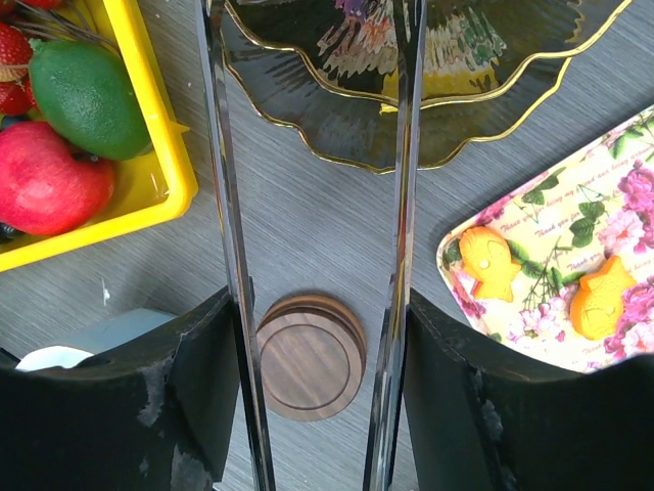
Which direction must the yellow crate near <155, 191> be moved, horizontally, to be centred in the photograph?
Right.

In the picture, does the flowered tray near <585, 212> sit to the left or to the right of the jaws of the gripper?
Right.

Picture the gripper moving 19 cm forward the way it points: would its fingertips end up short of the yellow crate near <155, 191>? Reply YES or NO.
NO.

